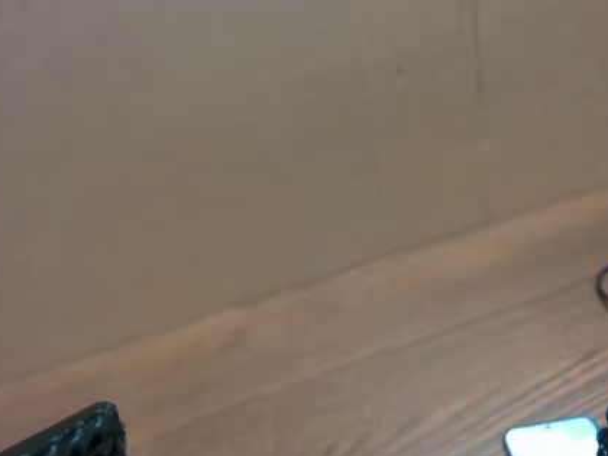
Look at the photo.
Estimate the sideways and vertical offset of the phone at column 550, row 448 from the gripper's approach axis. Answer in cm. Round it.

Right 16 cm and down 23 cm

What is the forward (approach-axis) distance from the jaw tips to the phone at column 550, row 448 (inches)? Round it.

8 in

